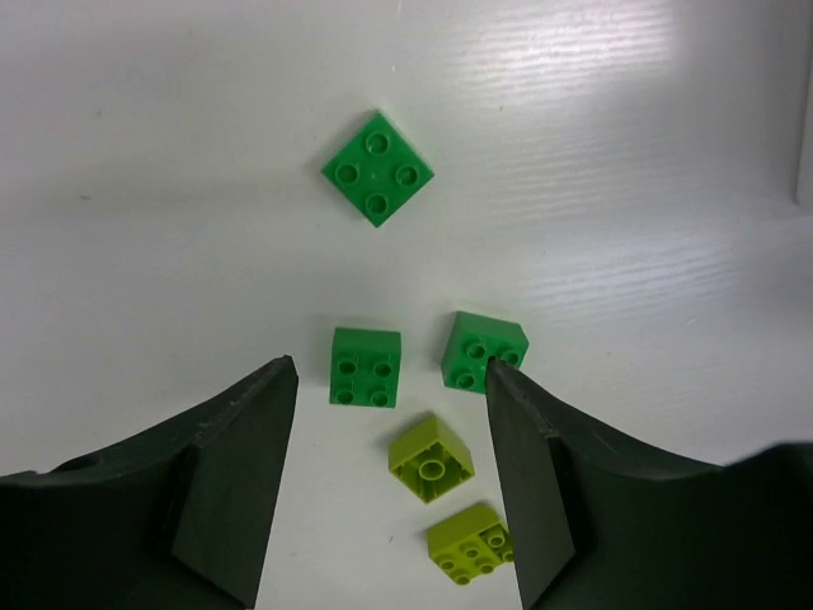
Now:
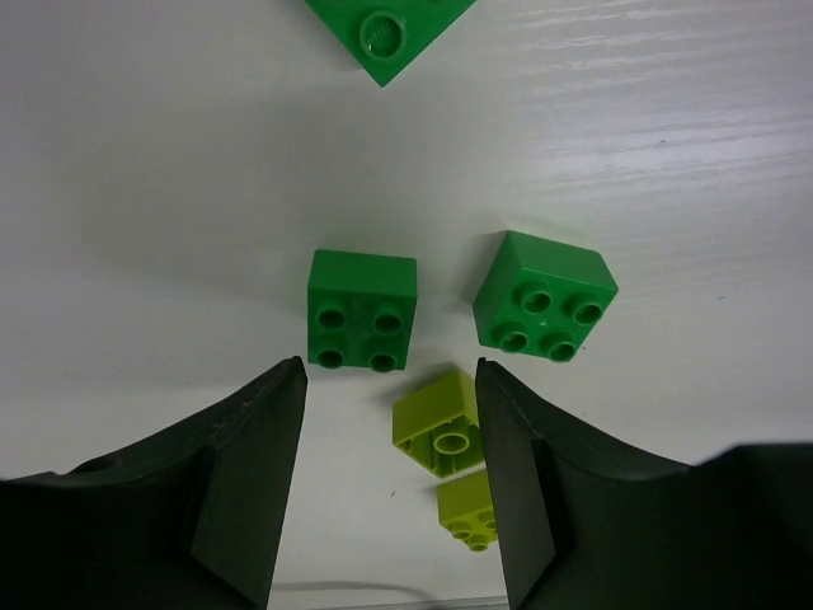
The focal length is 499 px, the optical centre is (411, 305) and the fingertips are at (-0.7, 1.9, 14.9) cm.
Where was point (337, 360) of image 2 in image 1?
[350, 398]
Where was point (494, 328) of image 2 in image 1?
[452, 373]
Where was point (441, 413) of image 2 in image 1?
[422, 442]
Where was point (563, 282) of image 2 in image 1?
[493, 339]
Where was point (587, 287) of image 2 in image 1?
[509, 342]
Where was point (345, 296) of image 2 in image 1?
[355, 352]
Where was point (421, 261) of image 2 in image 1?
[403, 334]
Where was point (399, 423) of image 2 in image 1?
[393, 456]
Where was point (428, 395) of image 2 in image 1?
[413, 433]
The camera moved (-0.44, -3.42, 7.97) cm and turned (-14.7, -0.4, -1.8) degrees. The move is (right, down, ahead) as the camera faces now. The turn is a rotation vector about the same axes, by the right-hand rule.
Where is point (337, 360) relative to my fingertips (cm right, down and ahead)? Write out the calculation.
Same point in image 1: (350, 398)
Lens distortion: small
Without the rotation = (350, 398) rotated by (14.7, 0.4, 1.8) degrees = (354, 267)
Parallax in y = 267 - 360 = -93 px
Pixels from centre = 267 - 305 = -38 px
Depth = (focal length · move down - pixels from centre · move ahead) / parallax = (499 · (-3.42) - (-38) · 7.97) / (-93) = (-1706.58 - (-302.86)) / (-93) = -1403.72 / (-93) = 15.1 cm
Right of the camera = (x - centre x) · depth / focal length = (337 - 411) · 15.1 / 499 = -2.2 cm
Down from the camera = (y - centre y) · depth / focal length = (360 - 305) · 15.1 / 499 = 1.7 cm
Offset = (right, down, depth) - fingertips = (-2.2, 1.7, 15.1) - (-0.7, 1.9, 14.9) = (-1.5, -0.2, 0.2) cm
If I closed now, would that point be between the fingertips? yes
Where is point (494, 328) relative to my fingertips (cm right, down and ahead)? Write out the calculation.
Same point in image 1: (452, 373)
Lens distortion: small
Without the rotation = (452, 373) rotated by (14.7, 0.4, 1.8) degrees = (455, 246)
Parallax in y = 246 - 328 = -82 px
Pixels from centre = 246 - 305 = -59 px
Depth = (focal length · move down - pixels from centre · move ahead) / parallax = (499 · (-3.42) - (-59) · 7.97) / (-82) = (-1706.58 - (-470.23)) / (-82) = -1236.35 / (-82) = 15.1 cm
Right of the camera = (x - centre x) · depth / focal length = (494 - 411) · 15.1 / 499 = 2.5 cm
Down from the camera = (y - centre y) · depth / focal length = (328 - 305) · 15.1 / 499 = 0.7 cm
Offset = (right, down, depth) - fingertips = (2.5, 0.7, 15.1) - (-0.7, 1.9, 14.9) = (3.2, -1.2, 0.2) cm
If I closed now, would that point be between the fingertips? maybe
